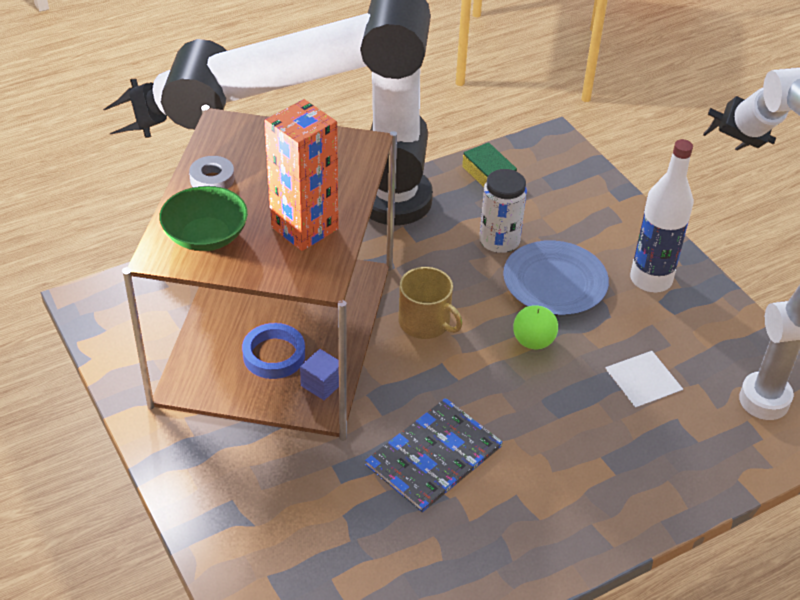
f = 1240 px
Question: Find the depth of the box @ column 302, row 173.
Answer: Approximately 1.70 m.

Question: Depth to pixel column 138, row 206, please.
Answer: Approximately 3.31 m.

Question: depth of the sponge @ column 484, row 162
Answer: Approximately 2.38 m.

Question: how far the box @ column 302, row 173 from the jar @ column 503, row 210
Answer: Approximately 0.57 m.

